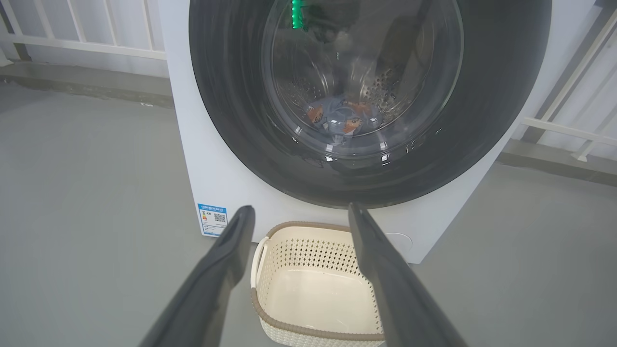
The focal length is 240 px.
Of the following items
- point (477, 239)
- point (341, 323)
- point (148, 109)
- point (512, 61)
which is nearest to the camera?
point (512, 61)

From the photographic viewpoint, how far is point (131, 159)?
732 millimetres

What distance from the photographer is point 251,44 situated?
328mm

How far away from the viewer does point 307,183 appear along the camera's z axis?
41.1 cm

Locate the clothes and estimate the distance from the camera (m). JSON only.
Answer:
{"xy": [340, 118], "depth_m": 0.435}

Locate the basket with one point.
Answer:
(314, 332)

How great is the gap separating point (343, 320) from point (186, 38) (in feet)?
1.90

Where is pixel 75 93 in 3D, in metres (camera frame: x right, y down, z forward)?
(-0.967, -0.313, 0.911)

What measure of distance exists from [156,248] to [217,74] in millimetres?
447

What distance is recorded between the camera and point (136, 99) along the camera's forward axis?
35.83 inches

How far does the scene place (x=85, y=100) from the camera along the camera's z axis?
893mm

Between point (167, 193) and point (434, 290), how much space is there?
2.471 feet

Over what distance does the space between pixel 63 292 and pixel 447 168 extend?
744mm

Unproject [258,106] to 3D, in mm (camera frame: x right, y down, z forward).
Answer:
(-79, -97, 366)

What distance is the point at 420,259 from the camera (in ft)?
1.88

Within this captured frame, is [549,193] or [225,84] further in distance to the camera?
[549,193]

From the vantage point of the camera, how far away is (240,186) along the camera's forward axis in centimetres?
46.8

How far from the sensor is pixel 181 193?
26.39 inches

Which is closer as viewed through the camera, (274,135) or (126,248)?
(274,135)
